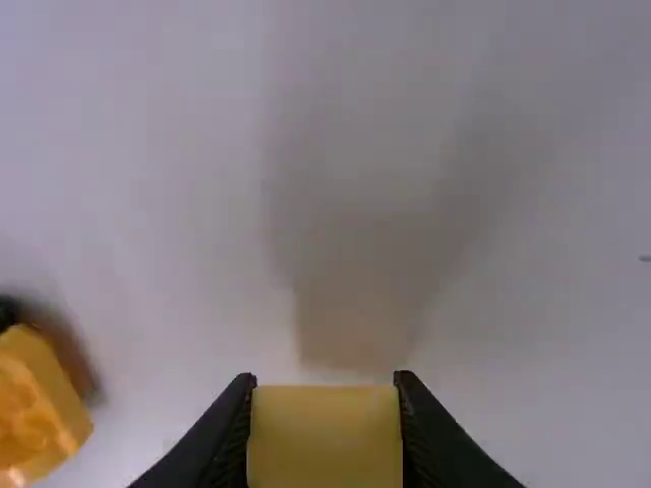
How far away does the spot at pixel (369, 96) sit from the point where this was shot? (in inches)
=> 3.0 in
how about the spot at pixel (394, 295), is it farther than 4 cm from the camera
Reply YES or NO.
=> YES
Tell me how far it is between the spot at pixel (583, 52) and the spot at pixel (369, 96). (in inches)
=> 1.5 in
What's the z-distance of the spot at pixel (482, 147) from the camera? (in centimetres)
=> 8.0 cm
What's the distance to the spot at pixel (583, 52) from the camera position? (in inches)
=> 2.7 in
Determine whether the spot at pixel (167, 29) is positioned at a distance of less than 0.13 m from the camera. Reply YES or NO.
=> YES
